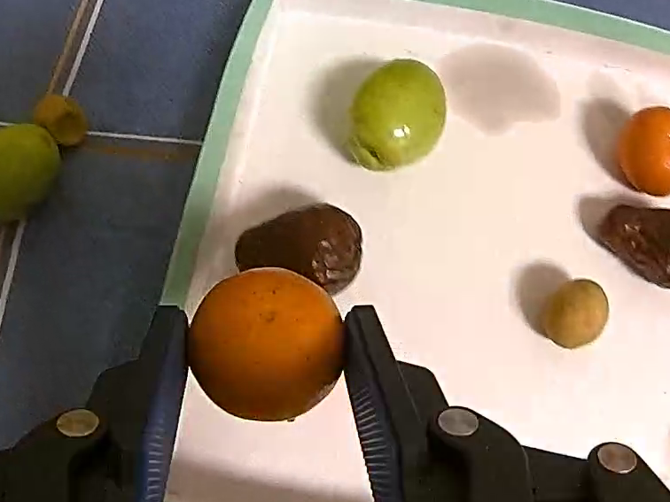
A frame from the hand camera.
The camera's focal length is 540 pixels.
Q: Would the green fruit at (397,113) need a longer hook than the orange at (267,343) to pull it in to the camera? Return JSON.
A: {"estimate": "yes"}
Q: Which side of the small tan fruit at (575,312), right or left as the camera sees it, would you poke so that it slides closer to the green fruit at (397,113)? Return JSON.
A: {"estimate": "right"}
Q: If a scanner read this picture from top to bottom, which of the small tan fruit at (575,312) or the green fruit at (397,113) would get scanned first? Return JSON.
A: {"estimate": "the green fruit"}
Q: A speaker who always confuses left and right asks for 'the right one' of the green fruit at (397,113) and the small tan fruit at (575,312) in this picture. Which do they actually want, the green fruit at (397,113) or the small tan fruit at (575,312)? Return JSON.
A: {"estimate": "the green fruit"}
Q: A robot ignoring depth compares the image sizes of the small tan fruit at (575,312) and the orange at (267,343). Would it overestimate or underestimate the true size of the small tan fruit at (575,312) relative to the orange at (267,343)? Return JSON.
A: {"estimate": "underestimate"}
